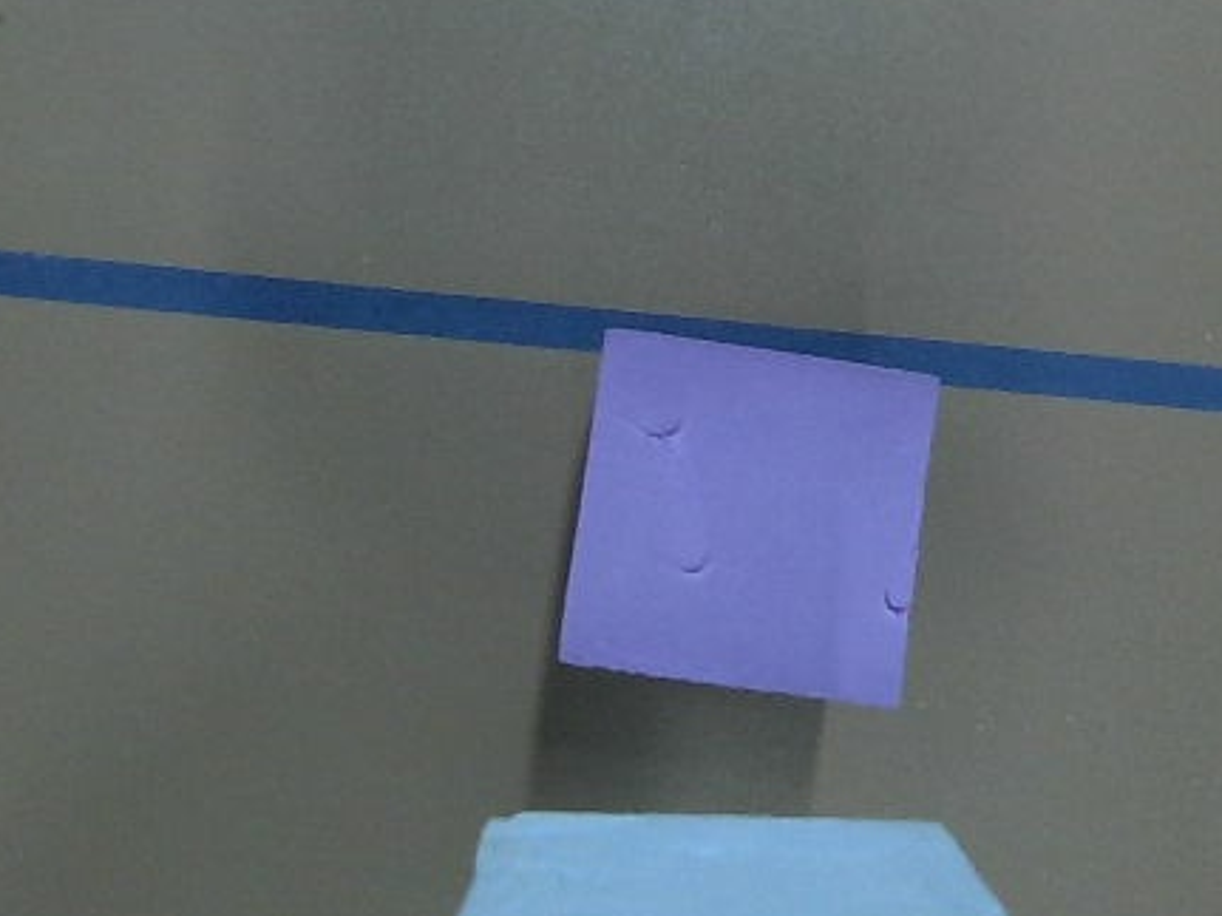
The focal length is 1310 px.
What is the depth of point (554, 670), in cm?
23.6
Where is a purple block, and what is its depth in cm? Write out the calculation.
Location: (747, 534)
Edges: (583, 494), (917, 542)
Apparent size = sqrt((917 - 583)^2 + (542 - 494)^2) = 337 px
Physical size ≈ 4.9 cm
Depth = focal length * physical size / apparent size = 1310 * 4.9 / 337 = 19.0 cm
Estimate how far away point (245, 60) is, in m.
0.23
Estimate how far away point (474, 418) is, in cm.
23.4
